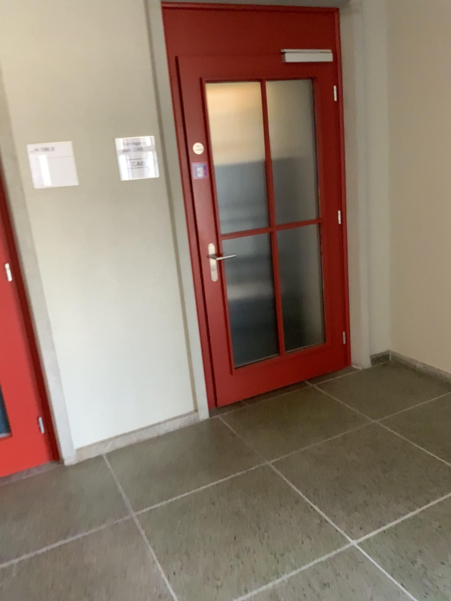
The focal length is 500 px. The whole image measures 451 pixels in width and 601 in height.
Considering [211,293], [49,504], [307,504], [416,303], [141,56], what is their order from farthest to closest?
1. [416,303]
2. [211,293]
3. [141,56]
4. [49,504]
5. [307,504]

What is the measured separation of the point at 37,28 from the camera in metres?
2.38

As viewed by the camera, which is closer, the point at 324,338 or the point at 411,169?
the point at 411,169

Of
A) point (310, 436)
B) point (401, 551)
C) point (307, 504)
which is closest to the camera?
point (401, 551)

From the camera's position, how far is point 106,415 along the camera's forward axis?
2.91m

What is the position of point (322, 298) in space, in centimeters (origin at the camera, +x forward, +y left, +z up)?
(362, -70, -3)

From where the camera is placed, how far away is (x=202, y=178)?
116 inches

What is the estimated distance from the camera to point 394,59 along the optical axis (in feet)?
10.5

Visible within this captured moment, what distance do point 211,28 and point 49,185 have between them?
128 centimetres

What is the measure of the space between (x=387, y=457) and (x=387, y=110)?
2.21 meters

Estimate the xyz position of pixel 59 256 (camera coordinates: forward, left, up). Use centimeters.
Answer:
(262, 86, 20)

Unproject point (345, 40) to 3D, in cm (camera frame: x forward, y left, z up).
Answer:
(309, -74, 156)

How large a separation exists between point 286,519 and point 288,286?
1967 mm

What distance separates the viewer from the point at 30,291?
8.53 ft

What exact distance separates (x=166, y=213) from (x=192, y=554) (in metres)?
1.71

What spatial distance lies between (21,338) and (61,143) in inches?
40.7

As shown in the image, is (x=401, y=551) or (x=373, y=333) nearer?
(x=401, y=551)

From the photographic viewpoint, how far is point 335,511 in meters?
2.21

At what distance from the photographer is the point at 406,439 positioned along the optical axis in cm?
271

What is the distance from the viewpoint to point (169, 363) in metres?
3.02

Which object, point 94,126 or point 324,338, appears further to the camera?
point 324,338

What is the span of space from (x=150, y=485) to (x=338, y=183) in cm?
220

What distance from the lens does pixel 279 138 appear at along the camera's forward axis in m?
3.35
